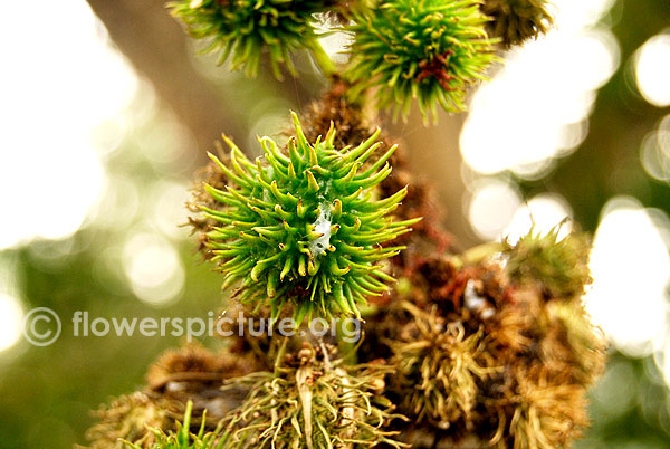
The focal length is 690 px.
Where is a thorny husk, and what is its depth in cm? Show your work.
Pixel: (305, 226)
Edge pixels: (204, 237), (419, 219)
Span in pixels = sqrt((419 - 204)^2 + (237 - 219)^2) = 216 px
Actual span ≈ 2.9 cm
Distance = focal length * actual span / span in pixels = 690 * 2.9 / 216 = 9.3 cm
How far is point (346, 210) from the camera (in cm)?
9.3
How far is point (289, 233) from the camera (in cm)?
9.1
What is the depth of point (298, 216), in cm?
9.2
